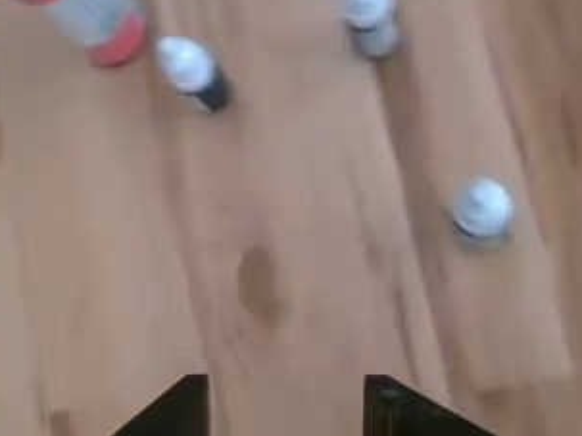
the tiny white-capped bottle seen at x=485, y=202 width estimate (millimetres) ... 19
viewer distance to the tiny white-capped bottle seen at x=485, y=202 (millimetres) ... 193
